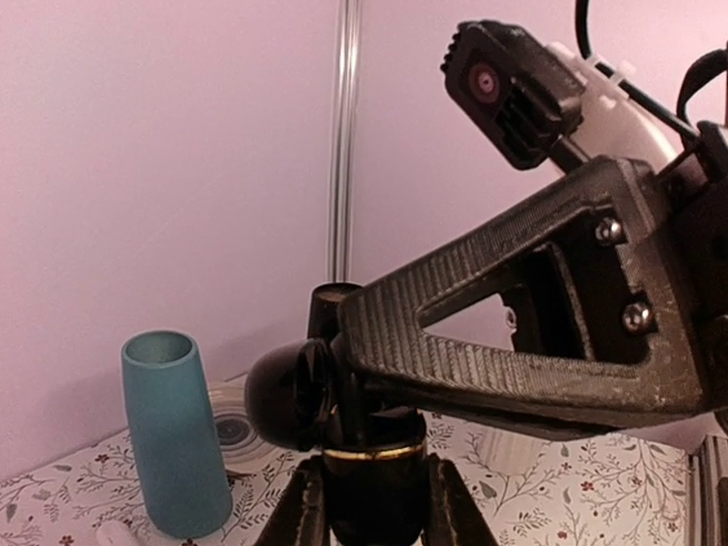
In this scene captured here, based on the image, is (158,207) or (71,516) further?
(158,207)

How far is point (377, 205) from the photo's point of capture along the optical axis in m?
0.81

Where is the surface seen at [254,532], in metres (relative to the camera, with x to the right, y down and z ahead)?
(-0.118, 0.279, 0.409)

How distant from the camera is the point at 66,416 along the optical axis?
0.47 meters

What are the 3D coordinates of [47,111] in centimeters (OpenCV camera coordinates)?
(-35.7, -17.6, 38.3)

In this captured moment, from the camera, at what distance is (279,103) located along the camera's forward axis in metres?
0.67

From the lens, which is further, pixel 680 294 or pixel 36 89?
pixel 36 89

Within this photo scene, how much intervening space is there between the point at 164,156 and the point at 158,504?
0.42 m

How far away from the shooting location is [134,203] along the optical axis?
1.665ft

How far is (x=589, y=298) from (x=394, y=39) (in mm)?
742

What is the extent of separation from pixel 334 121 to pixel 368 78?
0.10m

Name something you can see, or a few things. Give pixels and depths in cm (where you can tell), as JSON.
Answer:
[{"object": "open black charging case", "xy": [373, 488], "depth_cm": 7.8}, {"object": "small black stub", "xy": [334, 296]}]

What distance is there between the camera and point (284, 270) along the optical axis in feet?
2.53

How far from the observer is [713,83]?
430 mm

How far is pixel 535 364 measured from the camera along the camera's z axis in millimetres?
81

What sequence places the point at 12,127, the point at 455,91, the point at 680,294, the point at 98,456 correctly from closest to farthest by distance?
the point at 680,294 → the point at 455,91 → the point at 12,127 → the point at 98,456

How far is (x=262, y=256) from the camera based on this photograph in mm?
718

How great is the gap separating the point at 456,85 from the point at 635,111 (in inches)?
2.60
